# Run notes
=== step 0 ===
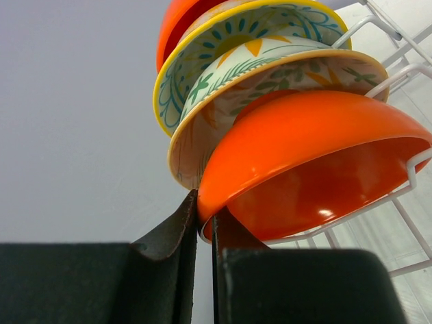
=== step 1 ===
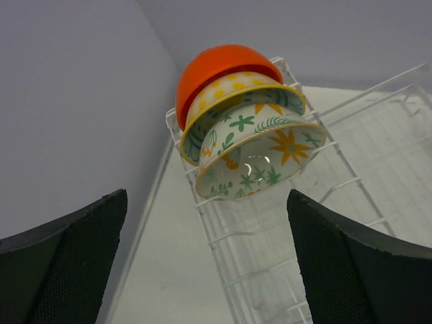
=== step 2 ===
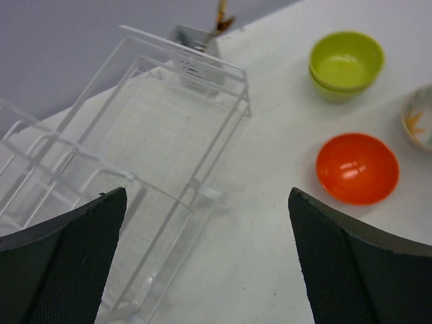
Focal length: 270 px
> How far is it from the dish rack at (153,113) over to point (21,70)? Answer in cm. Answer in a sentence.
In the real scene, the dish rack at (153,113) and point (21,70) are separated by 25.4 centimetres, point to point.
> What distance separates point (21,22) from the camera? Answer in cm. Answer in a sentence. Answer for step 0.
Along the camera's viewing axis, point (21,22) is 32.5 centimetres out.
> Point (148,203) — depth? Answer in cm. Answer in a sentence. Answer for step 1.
Relative to the camera, point (148,203) sits at a depth of 60.3 centimetres.
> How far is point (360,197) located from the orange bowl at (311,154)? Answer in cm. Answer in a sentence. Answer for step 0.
The segment joining point (360,197) and the orange bowl at (311,154) has a length of 9.5 centimetres.
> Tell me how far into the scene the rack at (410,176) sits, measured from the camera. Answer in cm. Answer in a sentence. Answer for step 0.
The z-distance from the camera to the rack at (410,176) is 14.3 centimetres.
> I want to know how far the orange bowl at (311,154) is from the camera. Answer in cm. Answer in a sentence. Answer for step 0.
Seen from the camera, the orange bowl at (311,154) lies at a depth of 9.4 centimetres.
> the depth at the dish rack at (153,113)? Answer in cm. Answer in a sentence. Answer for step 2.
The dish rack at (153,113) is at a depth of 56.0 centimetres.
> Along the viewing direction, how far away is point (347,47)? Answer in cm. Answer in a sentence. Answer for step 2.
The range from the camera to point (347,47) is 45.9 centimetres.
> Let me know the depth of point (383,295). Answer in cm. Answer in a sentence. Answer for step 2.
Seen from the camera, point (383,295) lies at a depth of 6.3 centimetres.
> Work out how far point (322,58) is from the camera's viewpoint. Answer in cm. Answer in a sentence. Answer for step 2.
By my estimate, point (322,58) is 47.4 centimetres from the camera.
